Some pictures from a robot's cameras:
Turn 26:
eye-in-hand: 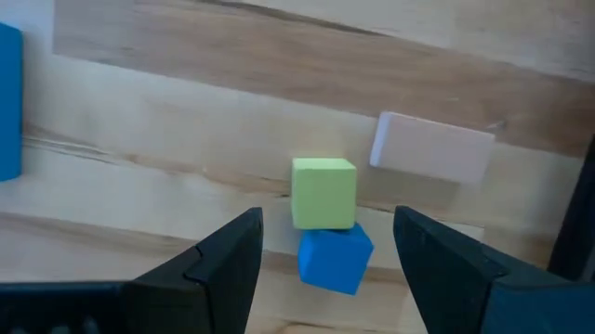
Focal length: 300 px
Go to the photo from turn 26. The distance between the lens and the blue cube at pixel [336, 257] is 14.7 centimeters.
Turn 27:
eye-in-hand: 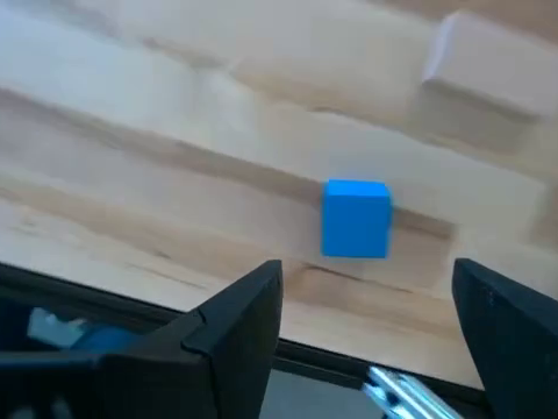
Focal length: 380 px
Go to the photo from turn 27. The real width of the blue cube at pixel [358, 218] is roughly 3.2 centimeters.
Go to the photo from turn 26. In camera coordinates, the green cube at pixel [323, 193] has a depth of 14.2 centimeters.
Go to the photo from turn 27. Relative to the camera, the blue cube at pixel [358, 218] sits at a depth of 17.2 centimeters.
